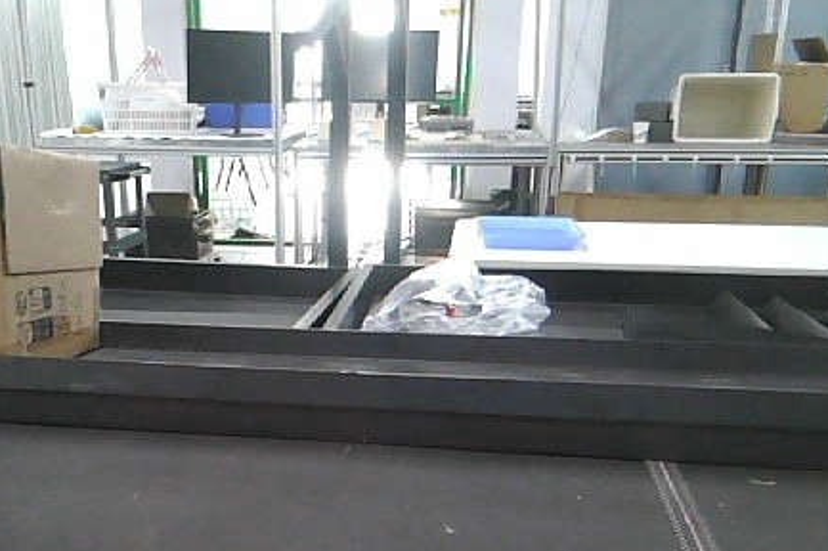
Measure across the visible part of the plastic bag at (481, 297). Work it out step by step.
Physical size: about 27.4 cm
Edge pixels: (386, 294), (543, 300)
Size in pixels = sqrt((543 - 386)^2 + (300 - 294)^2) = 157 px
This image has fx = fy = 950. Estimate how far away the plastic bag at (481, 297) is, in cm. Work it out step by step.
Depth = focal length * physical size / size in pixels = 950 * 27.4 / 157 = 165.8 cm
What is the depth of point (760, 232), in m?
2.305
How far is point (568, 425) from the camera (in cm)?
92.4
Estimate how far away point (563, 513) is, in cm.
82.1
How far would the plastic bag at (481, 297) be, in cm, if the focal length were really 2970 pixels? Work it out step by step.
Depth = focal length * physical size / size in pixels = 2970 * 27.4 / 157 = 518.3 cm
